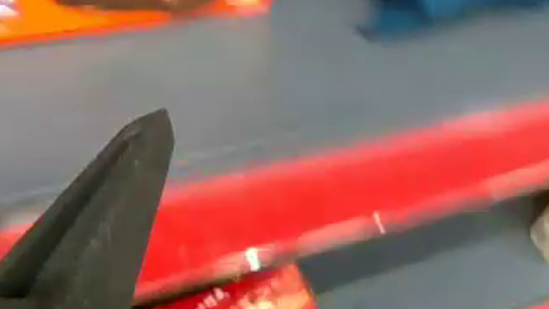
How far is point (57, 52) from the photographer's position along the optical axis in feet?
0.855

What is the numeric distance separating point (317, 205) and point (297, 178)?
0.060 feet

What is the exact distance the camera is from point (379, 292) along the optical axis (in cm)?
62.7

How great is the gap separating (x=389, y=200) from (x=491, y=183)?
60 millimetres

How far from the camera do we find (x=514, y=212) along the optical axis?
697mm

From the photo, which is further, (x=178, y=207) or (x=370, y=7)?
(x=370, y=7)

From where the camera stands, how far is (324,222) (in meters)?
0.251

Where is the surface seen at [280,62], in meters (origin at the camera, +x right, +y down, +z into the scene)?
(0.003, -0.044, 0.265)

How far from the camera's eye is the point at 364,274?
0.639 meters

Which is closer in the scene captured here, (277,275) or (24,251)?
(24,251)

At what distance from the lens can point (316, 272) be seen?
0.637 metres

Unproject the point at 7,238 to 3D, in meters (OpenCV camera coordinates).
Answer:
(-0.093, 0.029, 0.210)

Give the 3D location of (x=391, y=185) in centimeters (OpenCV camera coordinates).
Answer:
(5.4, 1.4, 25.2)

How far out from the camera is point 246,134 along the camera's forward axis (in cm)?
23.7

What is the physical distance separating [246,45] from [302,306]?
30.5 centimetres

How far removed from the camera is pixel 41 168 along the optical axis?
0.729 feet

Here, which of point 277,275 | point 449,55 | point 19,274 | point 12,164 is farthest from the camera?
point 277,275

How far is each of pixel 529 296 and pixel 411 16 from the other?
0.499 meters

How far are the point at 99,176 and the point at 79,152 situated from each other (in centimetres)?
13.3

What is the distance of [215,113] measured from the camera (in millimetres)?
244

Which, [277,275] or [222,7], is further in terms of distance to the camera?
[277,275]

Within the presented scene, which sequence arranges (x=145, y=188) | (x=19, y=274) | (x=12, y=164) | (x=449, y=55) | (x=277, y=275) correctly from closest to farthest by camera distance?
(x=19, y=274) < (x=145, y=188) < (x=12, y=164) < (x=449, y=55) < (x=277, y=275)
